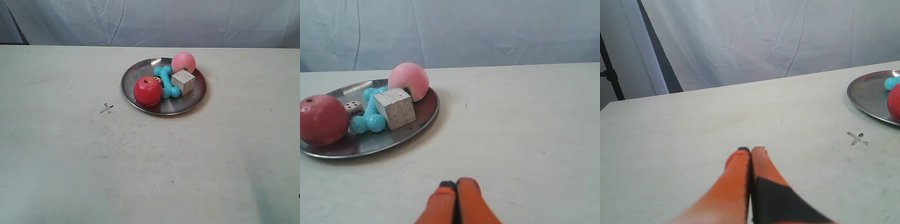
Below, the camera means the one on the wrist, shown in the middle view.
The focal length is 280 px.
remaining end effector advance to the white die located at [354, 106]? Answer: 0.396 m
What's the distance to the red apple-like ball located at [320, 119] from the camera position? Answer: 0.431 m
Compute the distance along the gripper's forward axis from the finger tips to the pale wooden cube located at [394, 106]. Answer: 0.350 m
To get my fingers lined up with the pale wooden cube located at [394, 106], which way and how far do I move sideways? Answer: Left: 0.100 m
Quick sanity check: is the steel plate located at [419, 118] closer than 0.61 m to the end effector tips? Answer: Yes
